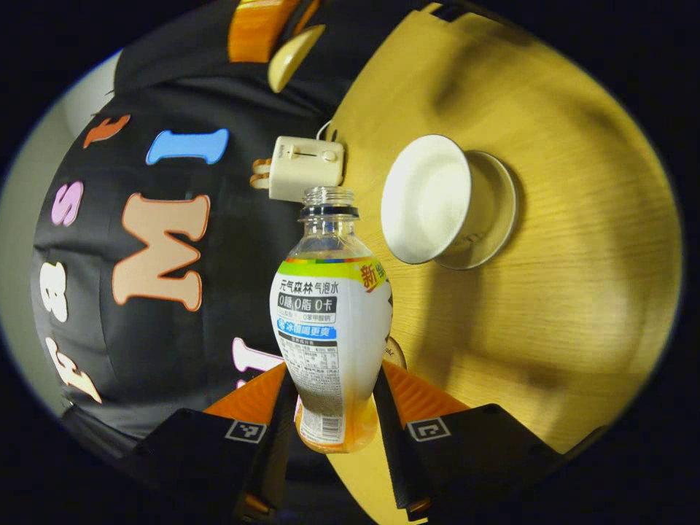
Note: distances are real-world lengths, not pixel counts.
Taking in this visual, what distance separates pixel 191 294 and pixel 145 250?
0.684 ft

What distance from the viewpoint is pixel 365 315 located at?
82 mm

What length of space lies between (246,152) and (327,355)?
722mm

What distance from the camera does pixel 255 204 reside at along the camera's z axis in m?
0.620

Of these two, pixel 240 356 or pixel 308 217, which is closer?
pixel 308 217

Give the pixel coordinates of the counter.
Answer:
[569,306]

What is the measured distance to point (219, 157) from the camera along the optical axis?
559mm

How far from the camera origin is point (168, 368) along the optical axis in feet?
1.478

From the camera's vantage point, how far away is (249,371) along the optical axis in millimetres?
542

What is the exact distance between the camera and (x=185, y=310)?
1.683ft

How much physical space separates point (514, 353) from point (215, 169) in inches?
30.57

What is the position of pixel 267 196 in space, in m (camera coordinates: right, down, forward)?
(-0.242, -0.223, 0.633)

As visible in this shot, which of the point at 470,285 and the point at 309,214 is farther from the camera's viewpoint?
the point at 470,285

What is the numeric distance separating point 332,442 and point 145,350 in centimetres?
69.5

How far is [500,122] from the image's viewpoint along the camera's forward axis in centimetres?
11.1

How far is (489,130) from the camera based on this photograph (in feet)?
0.402

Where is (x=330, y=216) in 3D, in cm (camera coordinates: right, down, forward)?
(-0.8, -2.1, 9.3)
